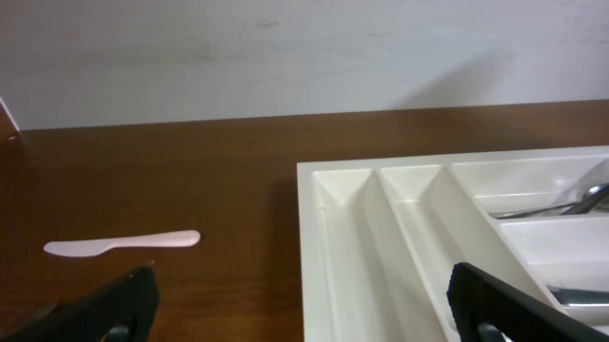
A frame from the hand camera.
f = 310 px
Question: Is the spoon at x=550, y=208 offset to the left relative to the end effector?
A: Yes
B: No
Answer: B

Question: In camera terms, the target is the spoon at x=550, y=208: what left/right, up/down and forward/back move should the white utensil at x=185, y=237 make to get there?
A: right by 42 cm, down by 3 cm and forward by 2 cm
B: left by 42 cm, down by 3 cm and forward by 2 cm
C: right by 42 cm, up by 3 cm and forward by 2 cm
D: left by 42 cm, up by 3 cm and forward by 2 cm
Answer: C

